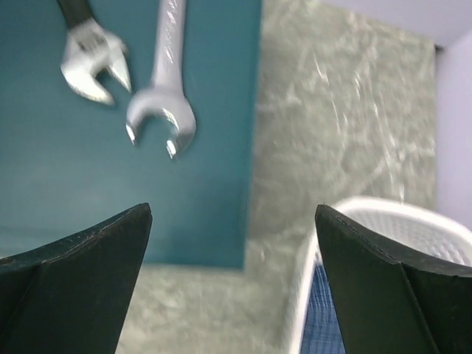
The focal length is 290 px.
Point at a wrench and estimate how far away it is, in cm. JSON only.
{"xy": [94, 49], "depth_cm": 21.1}
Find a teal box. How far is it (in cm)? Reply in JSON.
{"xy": [72, 171], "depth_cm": 19.5}
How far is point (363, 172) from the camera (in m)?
0.428
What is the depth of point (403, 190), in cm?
43.7
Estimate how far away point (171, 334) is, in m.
0.327
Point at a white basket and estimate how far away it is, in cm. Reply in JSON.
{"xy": [423, 230], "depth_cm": 34.6}
